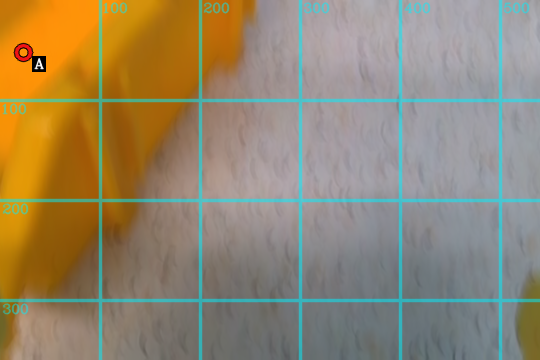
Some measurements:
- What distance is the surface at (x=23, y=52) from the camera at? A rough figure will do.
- 9 in.
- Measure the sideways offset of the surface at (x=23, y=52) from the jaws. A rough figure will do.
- 4 in to the left.
